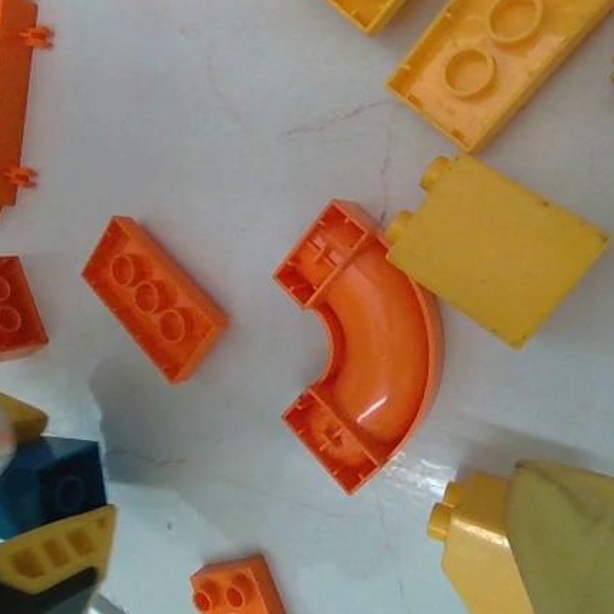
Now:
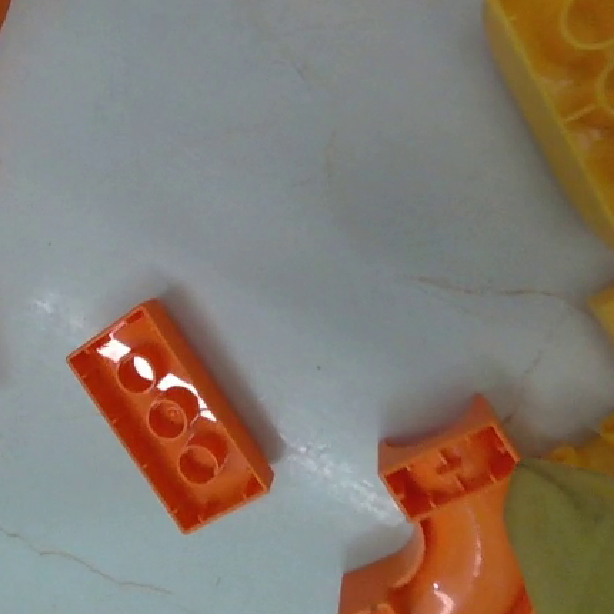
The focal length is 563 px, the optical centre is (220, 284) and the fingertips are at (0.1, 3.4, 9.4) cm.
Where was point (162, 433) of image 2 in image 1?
[145, 309]
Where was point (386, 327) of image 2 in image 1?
[276, 179]
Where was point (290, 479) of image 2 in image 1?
[240, 324]
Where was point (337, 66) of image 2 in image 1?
[200, 16]
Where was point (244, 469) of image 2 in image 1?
[200, 317]
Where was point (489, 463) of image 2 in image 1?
[348, 239]
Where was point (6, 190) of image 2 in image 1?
[48, 187]
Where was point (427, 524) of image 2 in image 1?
[326, 309]
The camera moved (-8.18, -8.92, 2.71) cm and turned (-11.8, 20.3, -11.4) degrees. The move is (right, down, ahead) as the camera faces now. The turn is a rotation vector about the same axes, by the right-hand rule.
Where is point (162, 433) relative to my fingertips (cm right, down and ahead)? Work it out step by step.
Match in image 1: (145, 309)
Lens distortion: small
With the camera's turn undone = (145, 309) rotated by (11.8, -20.3, 11.4) degrees = (-72, 148)
Shift in y = 148 - 433 = -285 px
Pixels from centre = 148 - 284 = -136 px
Depth = (focal length × move down - pixels from centre × move ahead) / shift = (563 × (-8.92) - (-136) × 2.71) / (-285) = (-5021.96 - (-368.56)) / (-285) = -4653.4 / (-285) = 16.3 cm
Right of the camera = (x - centre x) × depth / focal length = (162 - 220) × 16.3 / 563 = -1.7 cm
Down from the camera = (y - centre y) × depth / focal length = (433 - 284) × 16.3 / 563 = 4.3 cm
Offset = (right, down, depth) - fingertips = (-1.7, 4.3, 16.3) - (0.1, 3.4, 9.4) = (-1.8, 0.9, 6.9) cm
Between the fingers? no
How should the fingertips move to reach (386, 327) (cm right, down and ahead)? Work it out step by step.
Match in image 1: (276, 179)
Lens distortion: small
With the camera's turn undone = (276, 179) rotated by (11.8, -20.3, 11.4) degrees = (105, 42)
Shift in y = 42 - 327 = -285 px
Pixels from centre = 42 - 284 = -242 px
Depth = (focal length × move down - pixels from centre × move ahead) / shift = (563 × (-8.92) - (-242) × 2.71) / (-285) = (-5021.96 - (-655.82)) / (-285) = -4366.14 / (-285) = 15.3 cm
Right of the camera = (x - centre x) × depth / focal length = (386 - 220) × 15.3 / 563 = 4.5 cm
Down from the camera = (y - centre y) × depth / focal length = (327 - 284) × 15.3 / 563 = 1.2 cm
Offset = (right, down, depth) - fingertips = (4.5, 1.2, 15.3) - (0.1, 3.4, 9.4) = (4.4, -2.2, 5.9) cm
Between the fingers? no
